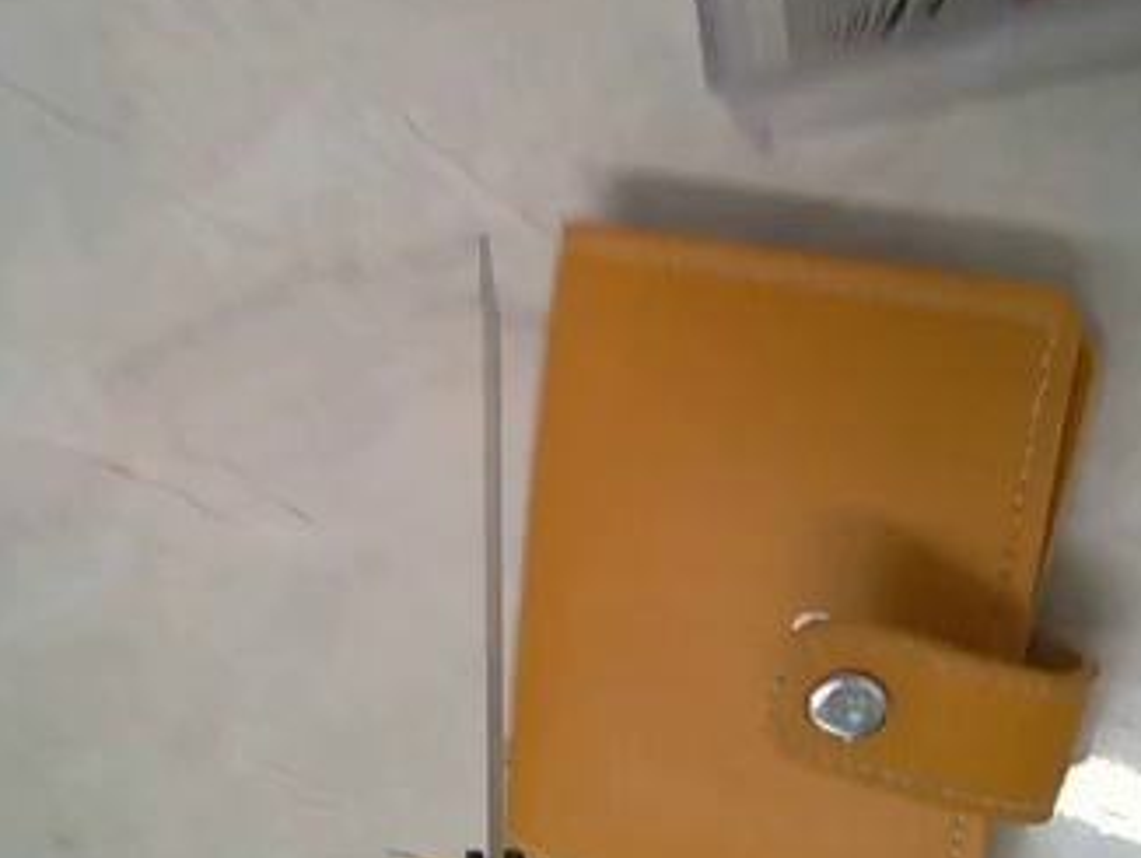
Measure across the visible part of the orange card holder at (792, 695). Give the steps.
Real size ≈ 8.2 cm
Edge pixels: (526, 591), (1088, 665)
Apparent size = √((1088 - 526)² + (665 - 591)²) = 567 px
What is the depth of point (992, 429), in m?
0.17
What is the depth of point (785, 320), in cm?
18.7
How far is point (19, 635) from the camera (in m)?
0.32
